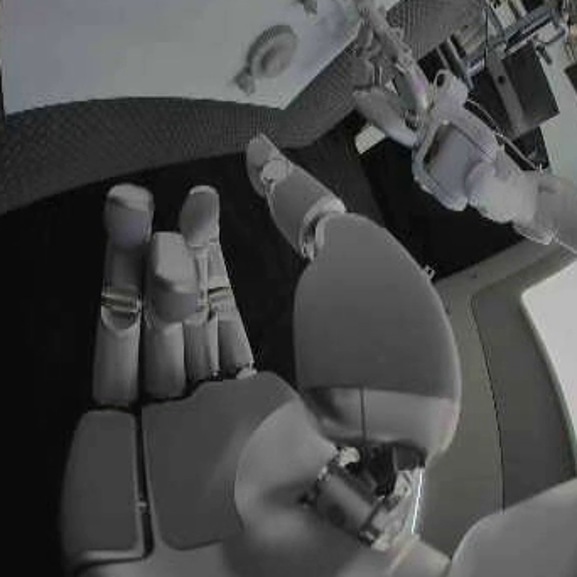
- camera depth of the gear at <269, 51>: 0.174 metres.
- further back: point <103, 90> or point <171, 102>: Point <171, 102>.
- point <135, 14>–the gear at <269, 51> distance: 0.137 metres.
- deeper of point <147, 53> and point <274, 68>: Point <274, 68>.
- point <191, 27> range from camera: 0.112 metres.
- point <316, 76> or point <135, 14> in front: Point <135, 14>.
